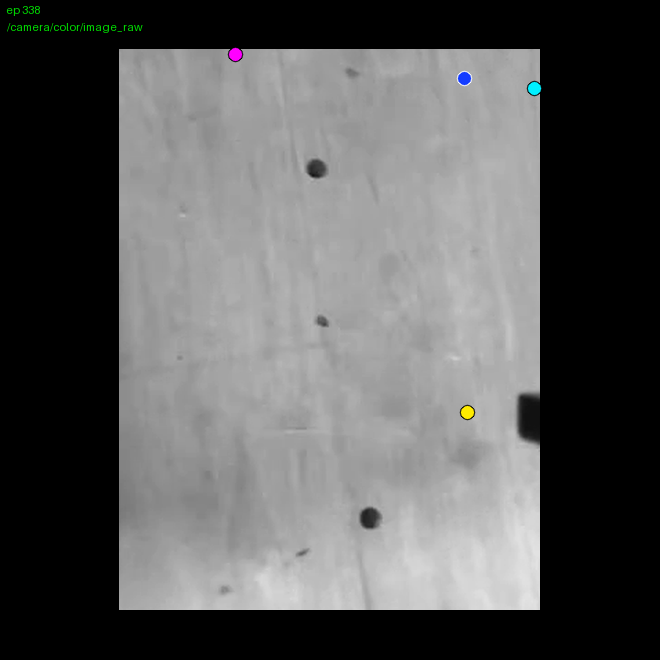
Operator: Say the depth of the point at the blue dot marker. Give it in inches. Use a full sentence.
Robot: The distance from the camera to the point at the blue dot marker comes out to 18.8 inches.
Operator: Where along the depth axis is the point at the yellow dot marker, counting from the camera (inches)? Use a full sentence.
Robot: The camera is separated from the point at the yellow dot marker by 18.2 inches.
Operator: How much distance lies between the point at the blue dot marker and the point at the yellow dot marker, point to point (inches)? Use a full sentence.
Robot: The distance from the point at the blue dot marker to the point at the yellow dot marker is 6.2 inches.
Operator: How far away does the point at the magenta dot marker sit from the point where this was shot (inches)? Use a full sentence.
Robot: The depth of the point at the magenta dot marker is 17.9 inches.
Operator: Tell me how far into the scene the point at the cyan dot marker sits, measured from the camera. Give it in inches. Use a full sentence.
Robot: The point at the cyan dot marker is at a depth of 19.1 inches.
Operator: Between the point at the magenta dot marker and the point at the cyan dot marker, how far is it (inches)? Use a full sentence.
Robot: From the point at the cyan dot marker to the point at the magenta dot marker it is 5.7 inches.
